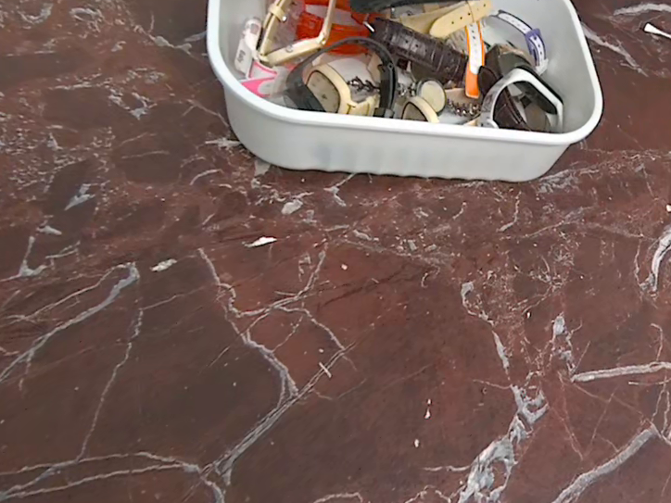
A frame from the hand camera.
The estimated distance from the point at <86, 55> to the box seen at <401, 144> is 7.7 in.
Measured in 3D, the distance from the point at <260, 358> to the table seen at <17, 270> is 4.8 in.
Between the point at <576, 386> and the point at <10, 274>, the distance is 11.9 in.
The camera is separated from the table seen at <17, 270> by 14.3 in.
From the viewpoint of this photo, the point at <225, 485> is 12.8 in away.
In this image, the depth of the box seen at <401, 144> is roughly 14.8 in.
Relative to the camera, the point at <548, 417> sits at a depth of 13.9 in.
